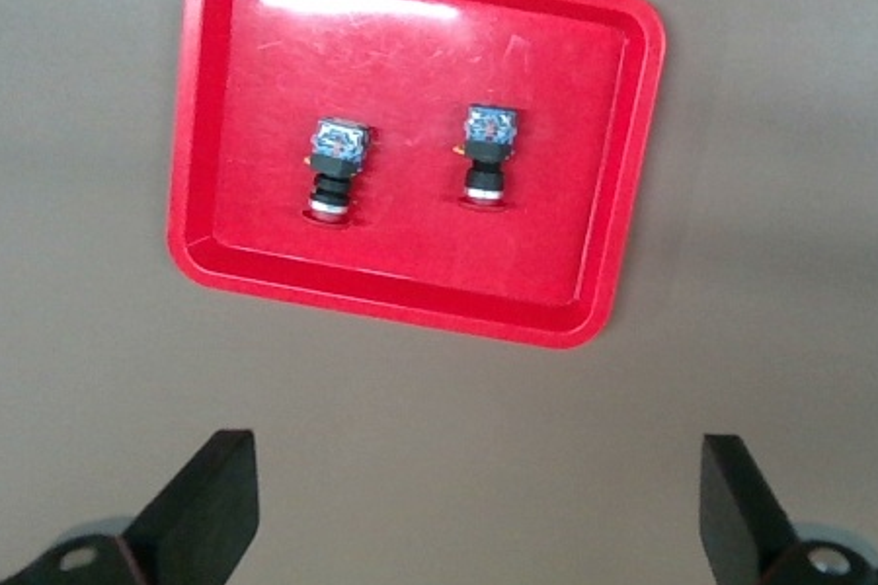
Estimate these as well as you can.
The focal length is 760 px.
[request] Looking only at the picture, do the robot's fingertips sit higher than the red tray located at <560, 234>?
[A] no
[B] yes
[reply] [A] no
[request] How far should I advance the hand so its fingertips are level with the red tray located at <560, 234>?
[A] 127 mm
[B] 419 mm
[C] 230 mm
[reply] [B] 419 mm
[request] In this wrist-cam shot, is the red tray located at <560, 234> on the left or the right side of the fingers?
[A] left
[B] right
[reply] [B] right
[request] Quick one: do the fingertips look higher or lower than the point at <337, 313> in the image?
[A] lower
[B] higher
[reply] [A] lower
